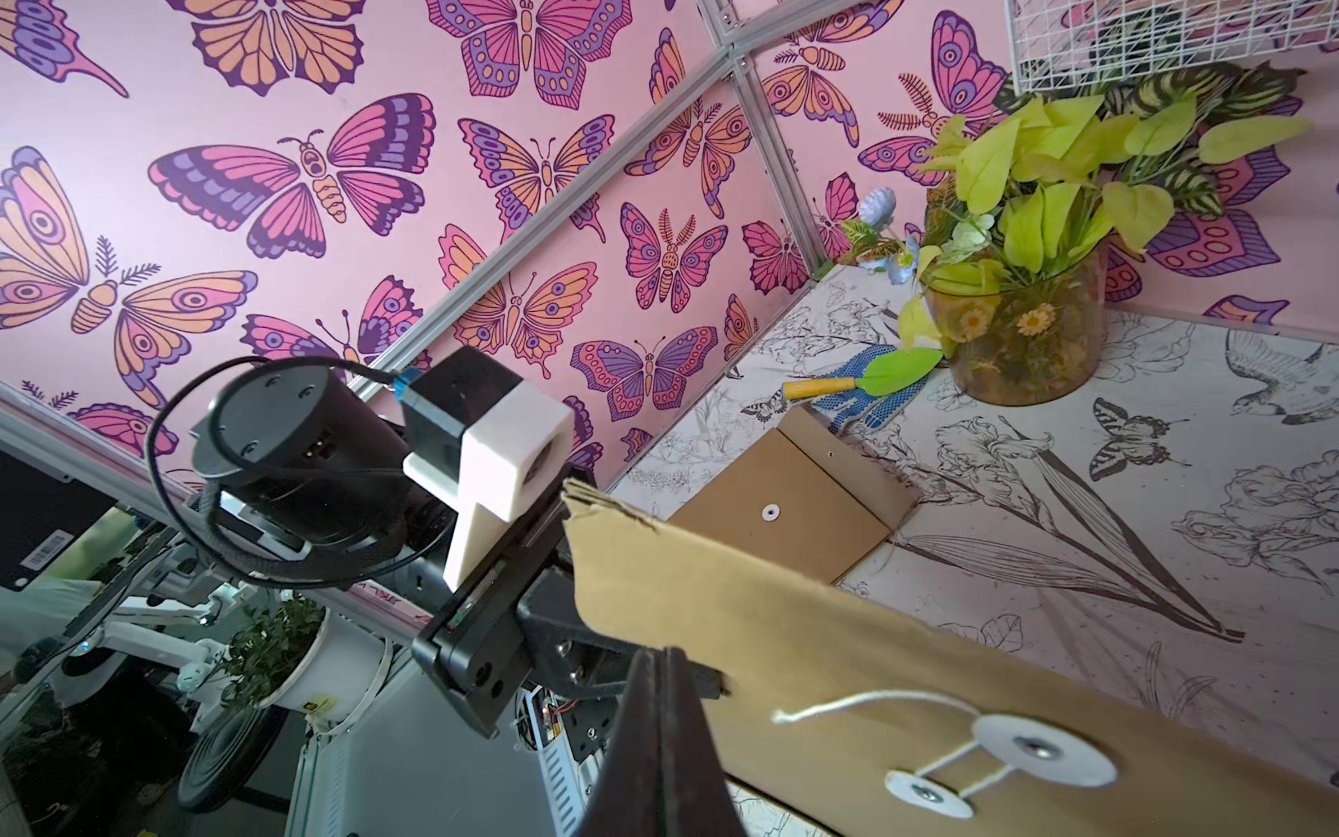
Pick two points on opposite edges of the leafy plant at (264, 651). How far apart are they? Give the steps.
Actual size ≈ 11.5 cm
Edges: (234, 636), (296, 667)
Apparent size = √((296 - 234)² + (667 - 636)²) = 69 px
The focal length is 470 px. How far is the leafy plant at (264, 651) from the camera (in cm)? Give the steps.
Depth = focal length × actual size / apparent size = 470 × 11.5 / 69 = 78.3 cm
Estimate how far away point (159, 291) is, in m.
0.573
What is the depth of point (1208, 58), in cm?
37.1
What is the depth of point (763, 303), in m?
0.970
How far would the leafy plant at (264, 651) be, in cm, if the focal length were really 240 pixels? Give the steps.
Depth = focal length × actual size / apparent size = 240 × 11.5 / 69 = 40.0 cm
